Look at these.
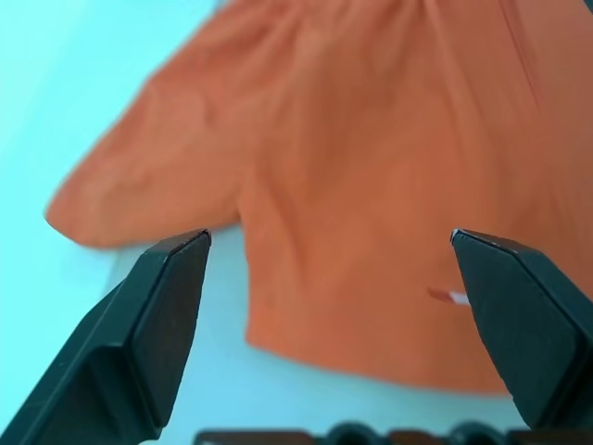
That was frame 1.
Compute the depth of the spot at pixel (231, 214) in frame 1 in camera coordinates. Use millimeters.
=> 300
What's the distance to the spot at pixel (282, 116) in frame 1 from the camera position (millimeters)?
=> 308
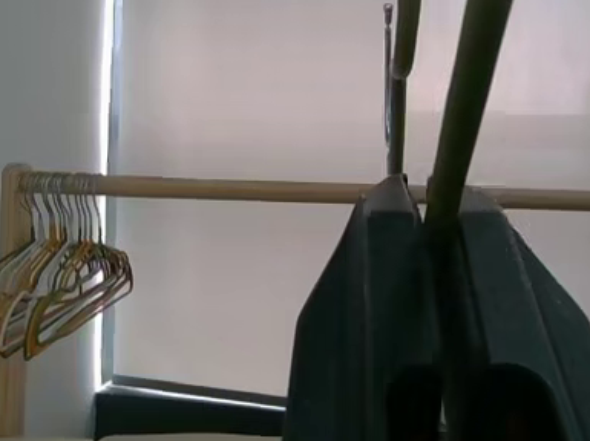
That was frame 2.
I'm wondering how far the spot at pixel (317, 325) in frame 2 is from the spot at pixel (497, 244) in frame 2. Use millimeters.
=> 23
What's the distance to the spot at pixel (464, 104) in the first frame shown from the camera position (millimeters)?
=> 240
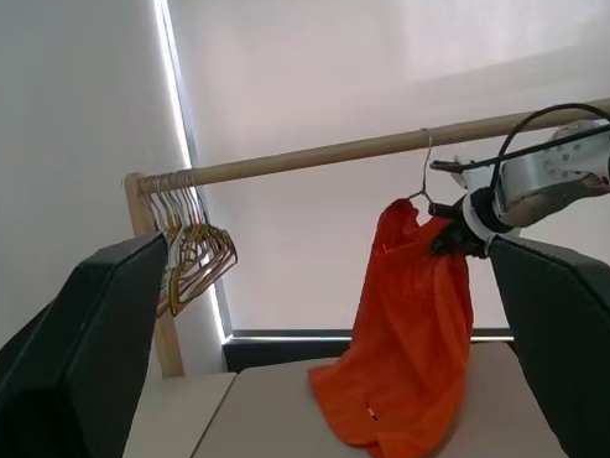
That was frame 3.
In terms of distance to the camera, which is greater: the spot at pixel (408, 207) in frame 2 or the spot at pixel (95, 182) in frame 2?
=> spot at pixel (95, 182) in frame 2
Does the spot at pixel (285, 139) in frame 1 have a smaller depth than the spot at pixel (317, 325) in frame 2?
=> No
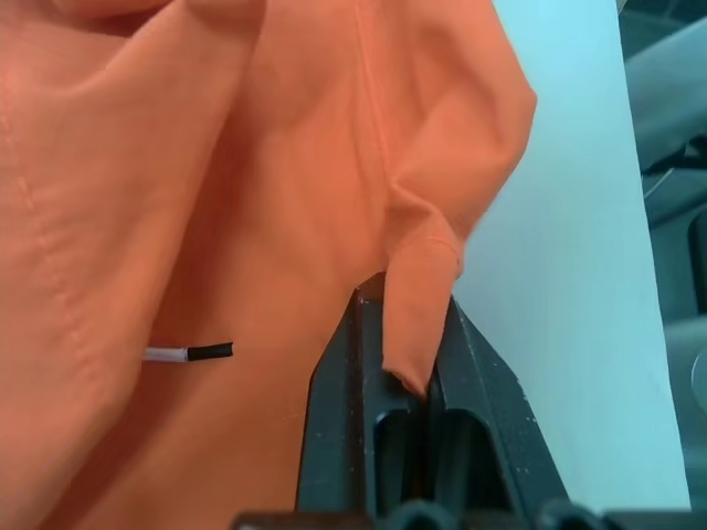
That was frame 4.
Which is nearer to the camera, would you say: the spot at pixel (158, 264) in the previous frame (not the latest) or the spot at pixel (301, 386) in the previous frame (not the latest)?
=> spot at pixel (158, 264) in the previous frame (not the latest)
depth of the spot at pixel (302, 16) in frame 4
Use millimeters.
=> 117
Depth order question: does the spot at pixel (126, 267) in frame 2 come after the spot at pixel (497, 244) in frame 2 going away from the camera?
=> Yes
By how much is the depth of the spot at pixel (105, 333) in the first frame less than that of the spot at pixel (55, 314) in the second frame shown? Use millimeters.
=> 683
